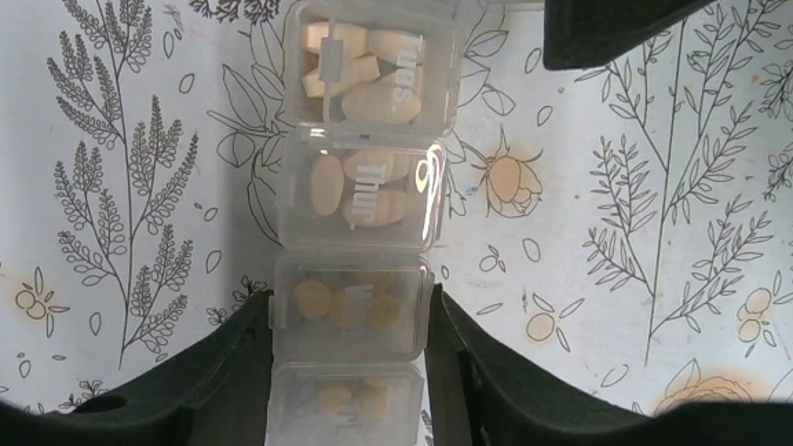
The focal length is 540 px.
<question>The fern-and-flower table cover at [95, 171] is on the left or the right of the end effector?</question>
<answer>left</answer>
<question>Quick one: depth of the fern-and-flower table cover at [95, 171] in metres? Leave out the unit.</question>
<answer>0.140</answer>
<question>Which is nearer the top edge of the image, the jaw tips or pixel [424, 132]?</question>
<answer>pixel [424, 132]</answer>
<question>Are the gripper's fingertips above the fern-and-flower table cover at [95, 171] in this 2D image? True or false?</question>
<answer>false</answer>
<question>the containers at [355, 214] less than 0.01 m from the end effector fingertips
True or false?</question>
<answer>false</answer>
